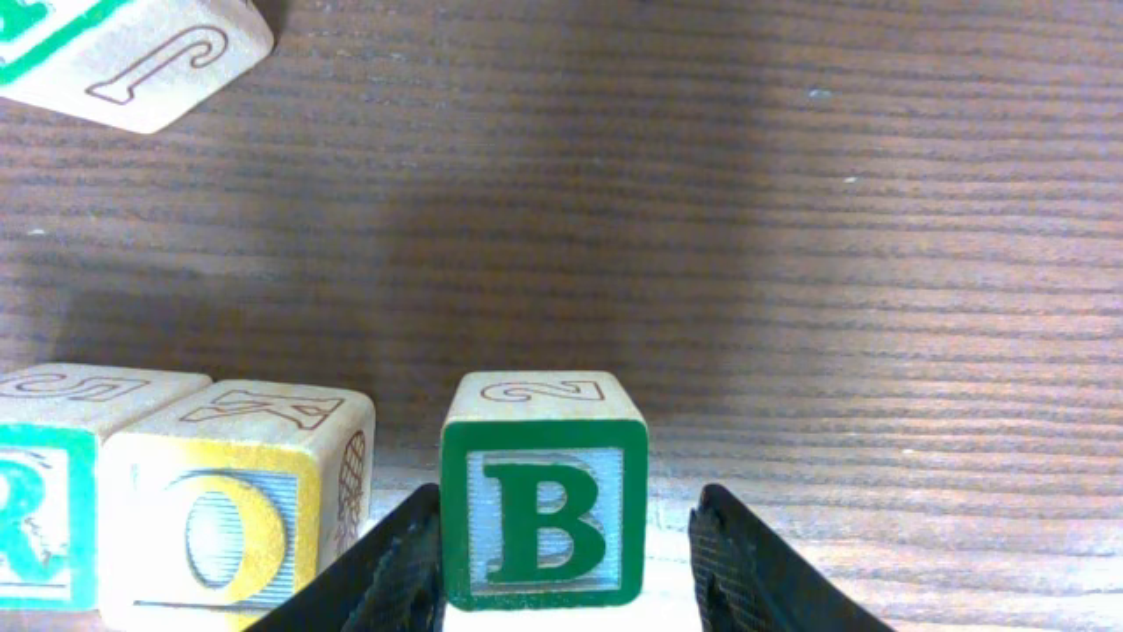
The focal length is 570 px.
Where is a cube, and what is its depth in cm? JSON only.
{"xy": [236, 474], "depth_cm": 7.9}
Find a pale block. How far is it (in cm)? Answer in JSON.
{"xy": [114, 62], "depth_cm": 7.7}
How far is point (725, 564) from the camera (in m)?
0.073
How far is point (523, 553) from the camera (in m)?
0.081
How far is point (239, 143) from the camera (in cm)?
10.1
